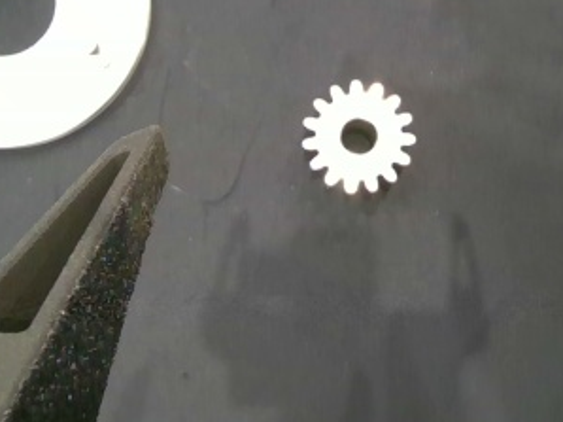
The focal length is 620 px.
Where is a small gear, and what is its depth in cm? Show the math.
Pixel: (358, 114)
Edges: (319, 170), (400, 105)
Apparent size = √((400 - 319)² + (170 - 105)²) = 104 px
Physical size ≈ 4.7 cm
Depth = focal length × physical size / apparent size = 620 × 4.7 / 104 = 28.0 cm
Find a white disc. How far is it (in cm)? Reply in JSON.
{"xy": [17, 99], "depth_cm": 28.8}
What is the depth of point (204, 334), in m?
0.289
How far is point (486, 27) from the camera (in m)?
0.306
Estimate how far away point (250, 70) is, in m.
0.301
